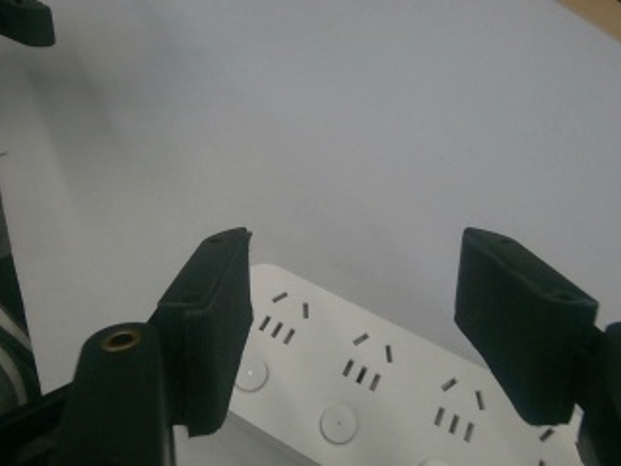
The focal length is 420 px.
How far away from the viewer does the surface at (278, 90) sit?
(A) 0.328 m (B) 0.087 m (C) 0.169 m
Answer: A
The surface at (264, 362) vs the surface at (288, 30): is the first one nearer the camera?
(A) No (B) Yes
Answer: B
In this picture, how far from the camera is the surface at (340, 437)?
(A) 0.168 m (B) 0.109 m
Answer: A
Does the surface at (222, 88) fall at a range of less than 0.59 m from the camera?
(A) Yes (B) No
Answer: A
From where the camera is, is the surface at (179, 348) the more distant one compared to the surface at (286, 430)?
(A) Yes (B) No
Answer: B
